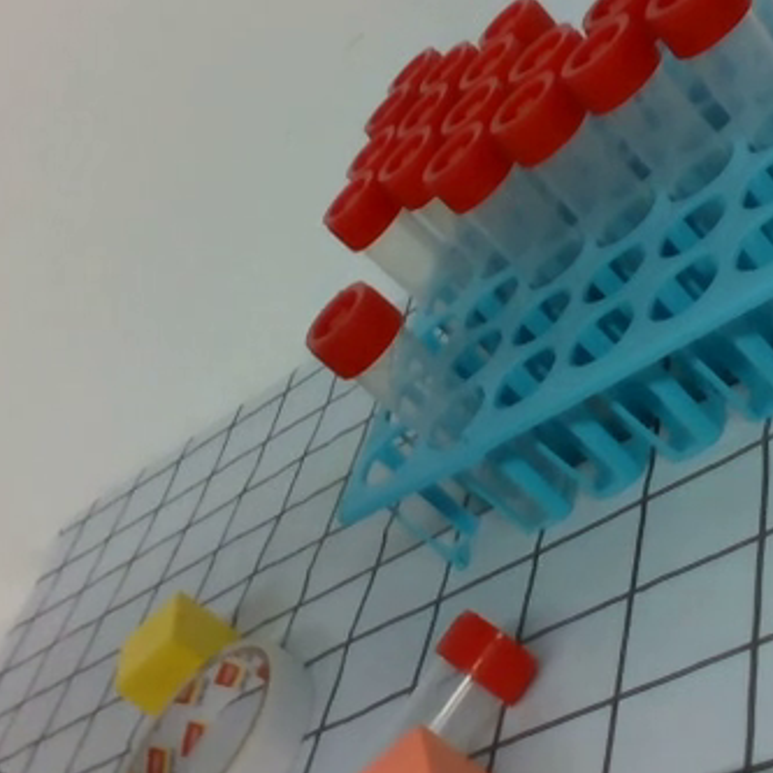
**The yellow cube located at (175, 648) width? Report lengths in centimetres. Roughly is fine.**
5

**Need depth of the yellow cube located at (175, 648) from the camera. Report lengths in centimetres. Roughly is fine.**
56

